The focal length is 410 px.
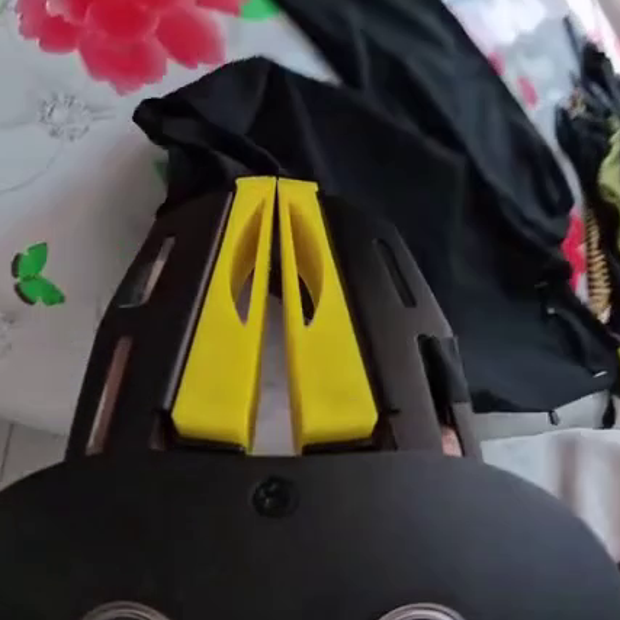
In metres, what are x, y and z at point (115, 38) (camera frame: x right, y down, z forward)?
(-0.124, -0.162, 0.196)

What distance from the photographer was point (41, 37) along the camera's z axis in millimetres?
169

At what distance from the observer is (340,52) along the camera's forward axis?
0.293 metres

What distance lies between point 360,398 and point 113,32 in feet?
0.841

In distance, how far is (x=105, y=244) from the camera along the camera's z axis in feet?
0.673

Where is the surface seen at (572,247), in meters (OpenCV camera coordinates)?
(0.432, -0.074, 0.594)

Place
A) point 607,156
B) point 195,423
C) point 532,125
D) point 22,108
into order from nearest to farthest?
point 195,423 → point 22,108 → point 532,125 → point 607,156

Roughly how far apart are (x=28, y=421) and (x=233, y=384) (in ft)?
0.587

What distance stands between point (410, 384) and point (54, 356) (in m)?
0.189

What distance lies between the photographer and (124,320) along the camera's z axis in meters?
0.079

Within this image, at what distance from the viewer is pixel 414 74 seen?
0.336m

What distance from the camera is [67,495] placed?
53 millimetres

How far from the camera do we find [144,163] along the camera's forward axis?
217mm

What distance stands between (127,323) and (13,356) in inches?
5.99

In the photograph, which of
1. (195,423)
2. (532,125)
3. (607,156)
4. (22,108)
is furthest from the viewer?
(607,156)

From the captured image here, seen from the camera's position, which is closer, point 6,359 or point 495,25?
point 6,359

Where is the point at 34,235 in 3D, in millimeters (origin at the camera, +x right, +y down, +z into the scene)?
(-144, -30, 182)

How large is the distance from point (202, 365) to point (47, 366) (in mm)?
162

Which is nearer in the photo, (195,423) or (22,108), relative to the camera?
(195,423)

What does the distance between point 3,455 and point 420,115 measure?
417 millimetres

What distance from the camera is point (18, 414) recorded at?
181 mm

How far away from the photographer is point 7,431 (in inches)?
7.03

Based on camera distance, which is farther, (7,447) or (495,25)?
(495,25)
